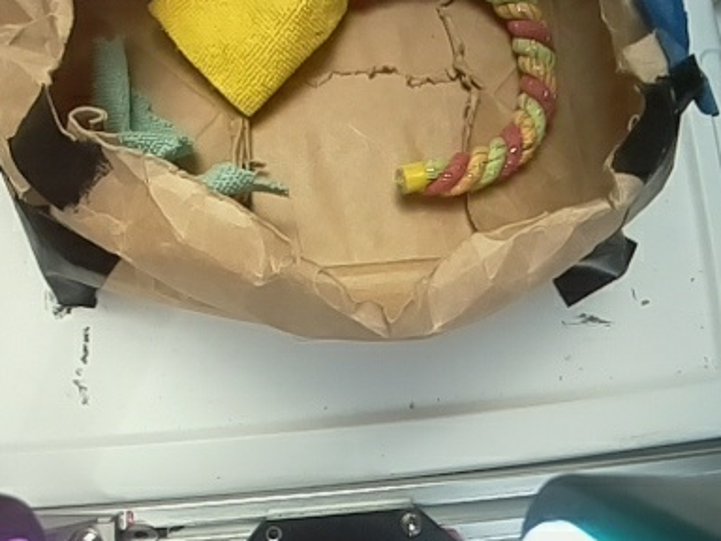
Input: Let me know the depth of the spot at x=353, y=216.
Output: ~29.8 cm
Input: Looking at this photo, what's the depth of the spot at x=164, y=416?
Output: ~27.5 cm
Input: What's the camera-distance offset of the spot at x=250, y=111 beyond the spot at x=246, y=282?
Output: ~12.0 cm
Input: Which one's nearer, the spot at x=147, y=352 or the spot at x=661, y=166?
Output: the spot at x=661, y=166
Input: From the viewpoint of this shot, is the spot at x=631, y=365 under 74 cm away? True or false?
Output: true
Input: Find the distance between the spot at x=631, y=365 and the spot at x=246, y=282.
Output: ~21.2 cm
